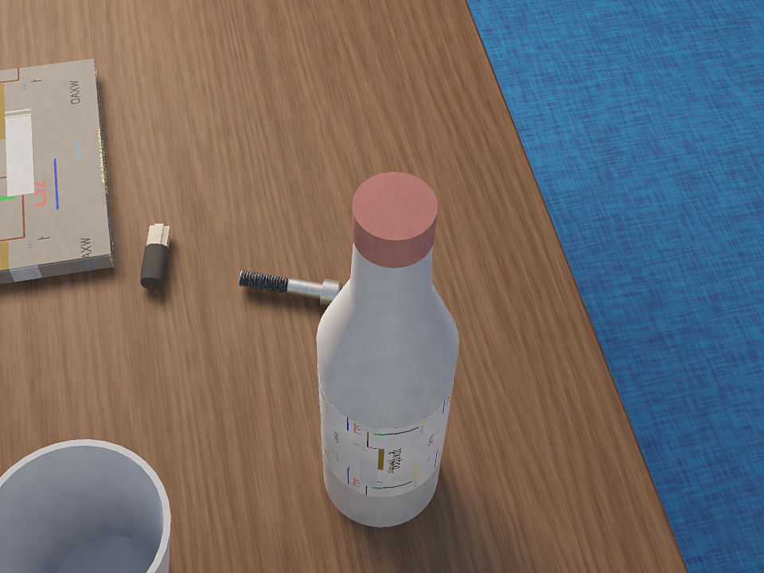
Distance of the plug near (155, 257) from the lens?
approximately 25.0 inches
Determine the distance from pixel (12, 143) to pixel (346, 356).
approximately 13.4 inches
Tell me the distance between the camera and pixel (430, 473).
approximately 21.1 inches
what is distance of pixel (704, 23) to the camera
approximately 78.0 inches
Distance of the bolt near (292, 286) relative to the bottle near (387, 359)?
approximately 8.0 inches
Can you measure pixel (432, 344) to the plug near (155, 257)?
approximately 9.8 inches
